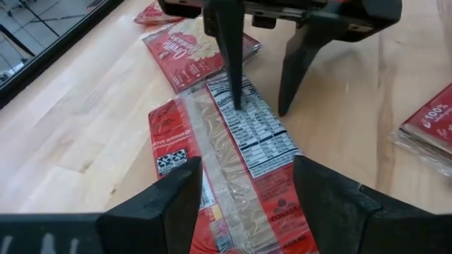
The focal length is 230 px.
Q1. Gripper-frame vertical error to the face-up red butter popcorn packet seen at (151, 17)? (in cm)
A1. Move 10.0 centimetres up.

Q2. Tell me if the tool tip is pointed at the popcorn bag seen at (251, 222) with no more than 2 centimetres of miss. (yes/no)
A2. no

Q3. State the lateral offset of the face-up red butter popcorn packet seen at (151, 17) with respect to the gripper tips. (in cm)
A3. I'd say 13.4 centimetres to the left.

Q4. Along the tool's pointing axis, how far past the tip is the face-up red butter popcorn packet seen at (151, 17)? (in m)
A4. Approx. 0.307 metres.

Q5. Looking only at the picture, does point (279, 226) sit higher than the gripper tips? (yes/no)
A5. No.

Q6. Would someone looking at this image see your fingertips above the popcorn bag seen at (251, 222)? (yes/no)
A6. Yes.

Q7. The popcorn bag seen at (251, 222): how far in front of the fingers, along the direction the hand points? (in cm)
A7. About 1.1 centimetres along the axis.

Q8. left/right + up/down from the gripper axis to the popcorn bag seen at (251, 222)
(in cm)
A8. Move the gripper 0.4 centimetres to the right and 4.2 centimetres down.

